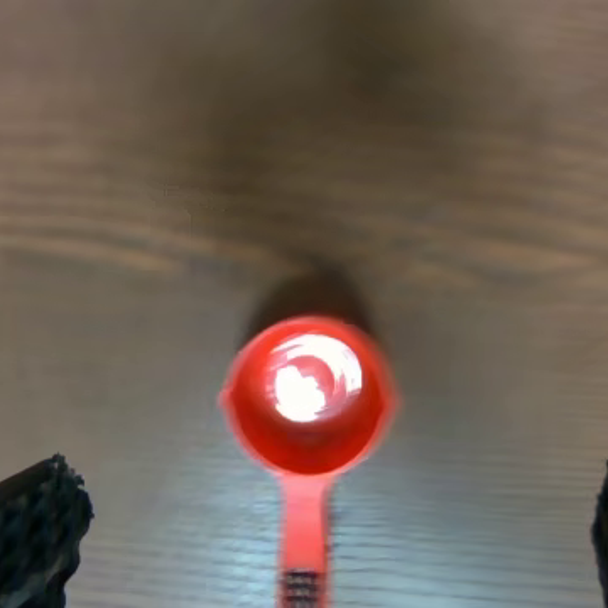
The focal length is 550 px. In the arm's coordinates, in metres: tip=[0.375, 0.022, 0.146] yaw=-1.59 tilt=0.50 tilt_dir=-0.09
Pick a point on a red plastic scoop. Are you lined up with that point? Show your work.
Red plastic scoop: pixel (309, 402)
Where the gripper would land: (328, 399)
Offset right in the image ~ -0.008 m
Offset up in the image ~ -0.002 m
Image right, in the arm's axes = (cos(yaw), sin(yaw)) = (cos(-1.59), sin(-1.59)) = (-0.019, -1.000)
Image up, in the arm's axes = (-sin(yaw), cos(yaw)) = (1.000, -0.019)
Move = offset right * image right + offset up * image up = -0.008 * (-0.019, -1.000) + (-0.002) * (1.000, -0.019) = (-0.002, 0.008) m
Target = tip + move = (0.375, 0.022) + (-0.002, 0.008) = (0.373, 0.030) m
Length of the move = sqrt((-0.002)**2 + 0.008**2) = 0.008 m
Lined up (within 0.02 m)? 0.008 < 0.02, so yes
